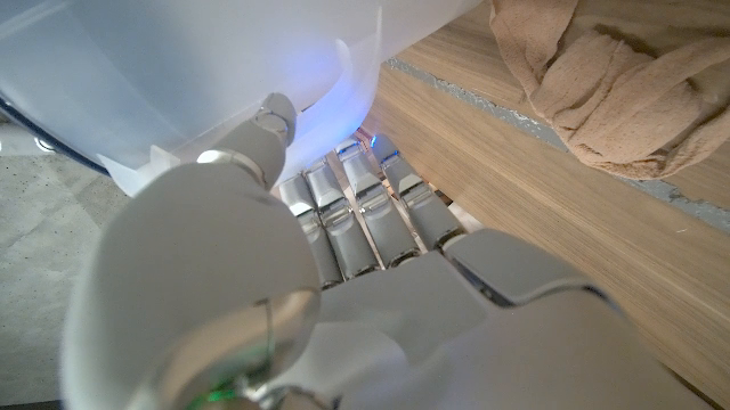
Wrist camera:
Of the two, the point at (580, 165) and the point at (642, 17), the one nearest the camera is the point at (642, 17).
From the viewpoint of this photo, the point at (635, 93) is 0.145 m away.
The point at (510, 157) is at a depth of 0.323 m.
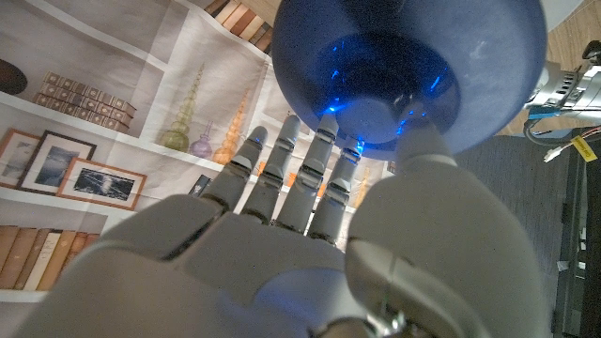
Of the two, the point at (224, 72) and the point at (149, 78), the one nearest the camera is the point at (149, 78).
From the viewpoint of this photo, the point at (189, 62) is 0.494 m away.
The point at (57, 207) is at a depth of 0.387 m.
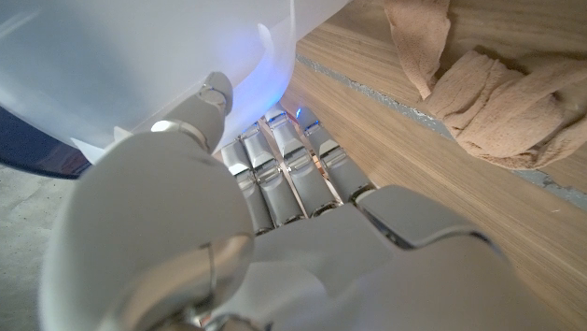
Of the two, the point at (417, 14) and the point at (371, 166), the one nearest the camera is the point at (417, 14).
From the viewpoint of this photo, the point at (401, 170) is 0.400 m away.
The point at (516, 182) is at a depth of 0.233 m.
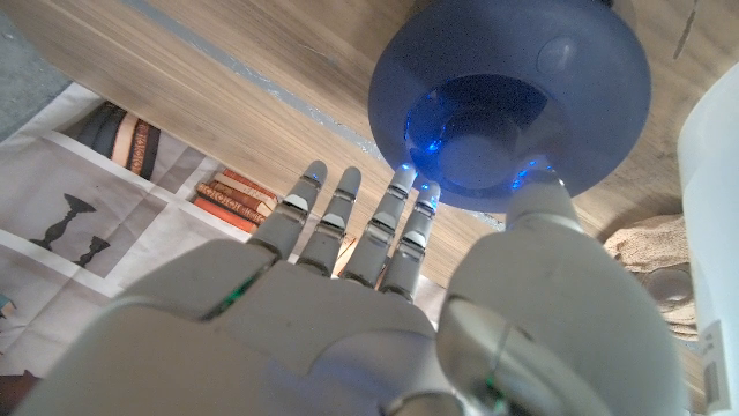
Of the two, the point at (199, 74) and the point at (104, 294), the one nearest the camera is the point at (199, 74).
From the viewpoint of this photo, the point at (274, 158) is 0.385 m away.
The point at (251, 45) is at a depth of 0.237 m.
